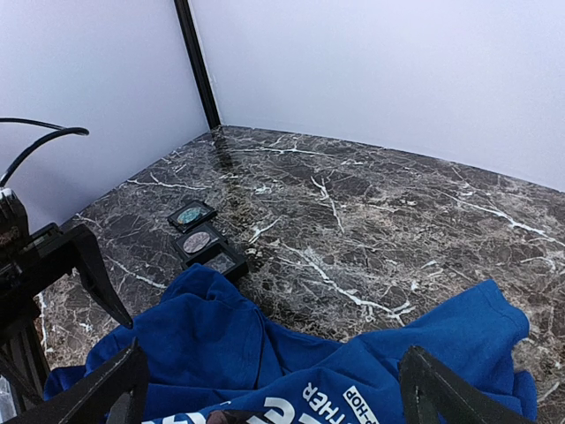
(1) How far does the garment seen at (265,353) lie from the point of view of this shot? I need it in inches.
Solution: About 10.8 inches from the camera.
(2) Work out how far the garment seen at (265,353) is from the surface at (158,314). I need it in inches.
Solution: I'd say 4.4 inches.
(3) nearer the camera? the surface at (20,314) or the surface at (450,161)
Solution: The nearer one is the surface at (20,314).
